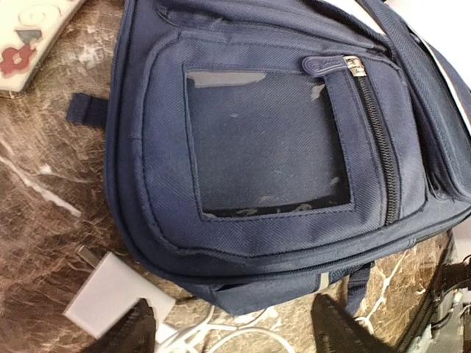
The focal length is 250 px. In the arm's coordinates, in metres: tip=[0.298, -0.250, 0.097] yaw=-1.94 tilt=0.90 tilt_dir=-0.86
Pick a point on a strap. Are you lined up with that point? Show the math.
Strap: pixel (87, 110)
Where the gripper would land if lowered vertically: (170, 290)
Offset right in the image: about -0.079 m
Offset up in the image: about 0.126 m
Image right, in the arm's axes = (cos(yaw), sin(yaw)) = (cos(-1.94), sin(-1.94)) = (-0.361, -0.933)
Image up, in the arm's axes = (-sin(yaw), cos(yaw)) = (0.933, -0.361)
Move = offset right * image right + offset up * image up = -0.079 * (-0.361, -0.933) + 0.126 * (0.933, -0.361) = (0.146, 0.028) m
New position = tip + move = (0.298, -0.250) + (0.146, 0.028) = (0.444, -0.222) m
Distance to move = sqrt(0.146^2 + 0.028^2) = 0.149 m
Lined up (within 0.02 m)? 0.149 >= 0.02, so no
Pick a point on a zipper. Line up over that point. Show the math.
Zipper: pixel (318, 66)
Where the gripper would land if lowered vertically: (170, 290)
Offset right in the image: about 0.041 m
Offset up in the image: about 0.123 m
Image right, in the arm's axes = (cos(yaw), sin(yaw)) = (cos(-1.94), sin(-1.94)) = (-0.361, -0.933)
Image up, in the arm's axes = (-sin(yaw), cos(yaw)) = (0.933, -0.361)
Move = offset right * image right + offset up * image up = 0.041 * (-0.361, -0.933) + 0.123 * (0.933, -0.361) = (0.100, -0.083) m
New position = tip + move = (0.298, -0.250) + (0.100, -0.083) = (0.398, -0.333) m
Distance to move = sqrt(0.100^2 + (-0.083)^2) = 0.130 m
Lined up before moving (within 0.02 m)? 0.130 >= 0.02, so no
